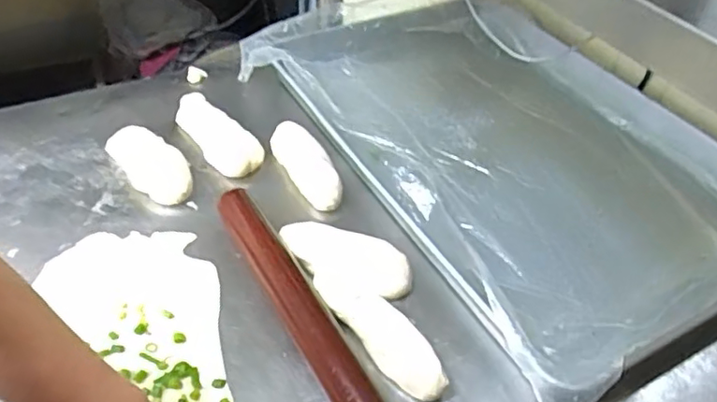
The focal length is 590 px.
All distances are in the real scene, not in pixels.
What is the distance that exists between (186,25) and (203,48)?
10.4 centimetres

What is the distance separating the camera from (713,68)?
55.9 cm

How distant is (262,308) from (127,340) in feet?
0.399

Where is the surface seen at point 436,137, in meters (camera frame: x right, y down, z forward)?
(0.100, -0.081, 0.758)

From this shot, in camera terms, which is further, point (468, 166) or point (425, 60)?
point (425, 60)

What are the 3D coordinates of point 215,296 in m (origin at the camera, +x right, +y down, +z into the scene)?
(-0.134, 0.090, 0.558)

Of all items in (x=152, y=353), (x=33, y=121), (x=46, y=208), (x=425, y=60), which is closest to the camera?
(x=152, y=353)

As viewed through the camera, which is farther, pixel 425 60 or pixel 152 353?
pixel 425 60

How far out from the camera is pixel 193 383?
497 mm

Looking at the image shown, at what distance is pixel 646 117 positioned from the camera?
770 millimetres

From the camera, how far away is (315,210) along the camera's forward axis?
657 mm

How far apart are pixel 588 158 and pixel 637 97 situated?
0.116m

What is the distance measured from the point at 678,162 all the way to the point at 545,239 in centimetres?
24.9

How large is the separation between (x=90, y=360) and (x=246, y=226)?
230mm

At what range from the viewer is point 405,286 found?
1.849 ft

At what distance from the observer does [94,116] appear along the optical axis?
76.2 centimetres

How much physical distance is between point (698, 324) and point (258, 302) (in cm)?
39.5

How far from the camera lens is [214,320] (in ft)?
1.767

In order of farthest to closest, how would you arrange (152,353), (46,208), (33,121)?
1. (33,121)
2. (46,208)
3. (152,353)

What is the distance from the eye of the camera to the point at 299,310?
1.722 ft

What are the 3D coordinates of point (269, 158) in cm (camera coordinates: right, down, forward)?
(-10.7, -5.1, 71.2)

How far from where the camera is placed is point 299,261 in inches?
22.79

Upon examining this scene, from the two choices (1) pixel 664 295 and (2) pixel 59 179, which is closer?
(1) pixel 664 295
